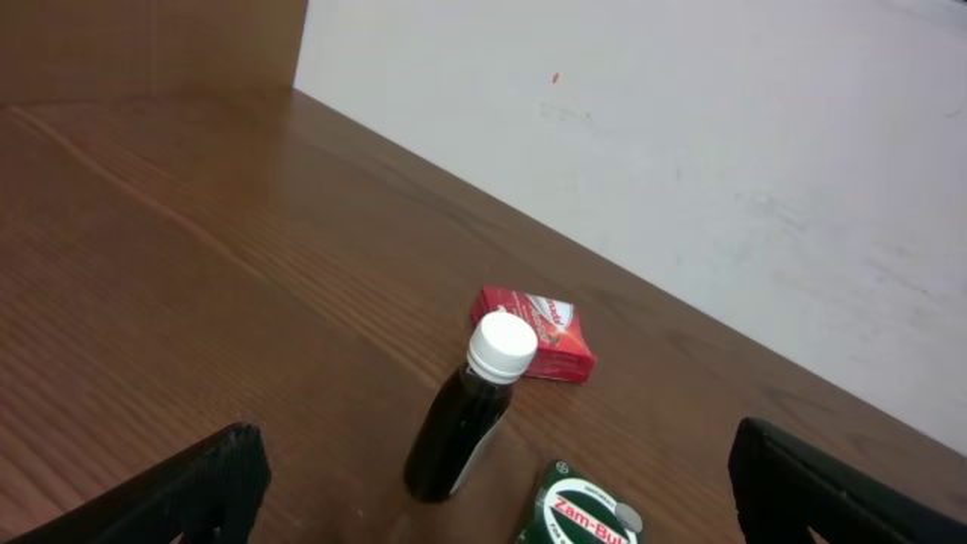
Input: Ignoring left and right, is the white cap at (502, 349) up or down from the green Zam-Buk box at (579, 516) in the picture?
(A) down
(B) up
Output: B
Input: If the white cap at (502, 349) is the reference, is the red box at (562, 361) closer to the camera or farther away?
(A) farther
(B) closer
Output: A
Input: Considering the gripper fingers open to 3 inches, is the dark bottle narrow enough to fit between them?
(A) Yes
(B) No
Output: A
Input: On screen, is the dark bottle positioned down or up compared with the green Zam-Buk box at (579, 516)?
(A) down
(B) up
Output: B
